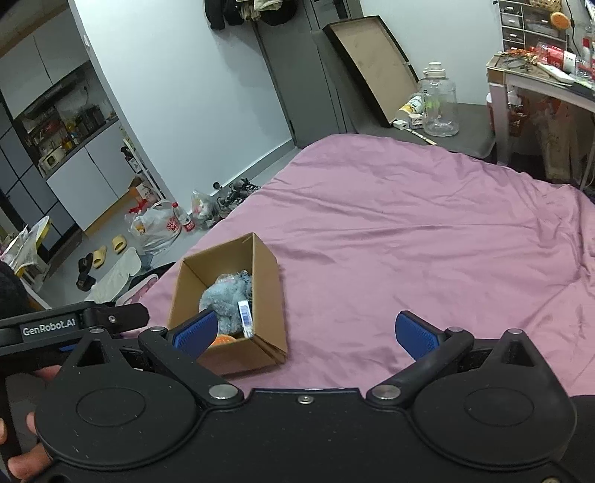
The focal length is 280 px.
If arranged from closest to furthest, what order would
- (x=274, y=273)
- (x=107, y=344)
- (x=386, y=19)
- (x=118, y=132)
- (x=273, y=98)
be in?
1. (x=107, y=344)
2. (x=274, y=273)
3. (x=386, y=19)
4. (x=273, y=98)
5. (x=118, y=132)

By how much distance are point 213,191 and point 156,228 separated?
40.1 cm

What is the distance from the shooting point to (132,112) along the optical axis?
104.5 cm

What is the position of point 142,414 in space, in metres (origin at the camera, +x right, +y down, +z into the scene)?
(-0.034, 0.035, 0.043)

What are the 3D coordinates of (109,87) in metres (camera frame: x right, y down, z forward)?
(-0.934, -0.758, 0.913)

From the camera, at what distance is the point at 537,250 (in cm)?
33.2

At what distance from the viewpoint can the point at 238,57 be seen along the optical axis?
1.289 m

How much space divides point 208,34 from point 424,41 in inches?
42.99

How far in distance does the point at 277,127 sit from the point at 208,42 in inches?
28.41

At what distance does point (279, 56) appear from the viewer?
1324mm

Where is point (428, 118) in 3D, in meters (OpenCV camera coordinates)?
(0.365, -0.377, 0.703)

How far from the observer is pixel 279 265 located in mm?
490

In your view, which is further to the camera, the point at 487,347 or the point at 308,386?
the point at 308,386

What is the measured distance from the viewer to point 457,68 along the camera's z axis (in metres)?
0.764

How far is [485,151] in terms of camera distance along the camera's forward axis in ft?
1.943

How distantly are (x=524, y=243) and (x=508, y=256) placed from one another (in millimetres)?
46

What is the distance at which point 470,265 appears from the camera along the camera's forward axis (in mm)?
360

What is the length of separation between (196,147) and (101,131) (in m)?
1.287

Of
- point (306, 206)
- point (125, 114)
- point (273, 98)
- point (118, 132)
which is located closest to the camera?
point (306, 206)

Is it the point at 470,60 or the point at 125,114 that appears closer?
the point at 470,60

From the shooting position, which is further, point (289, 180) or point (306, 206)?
point (289, 180)

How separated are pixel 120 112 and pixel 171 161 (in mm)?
401

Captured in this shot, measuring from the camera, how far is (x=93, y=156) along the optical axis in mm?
1772
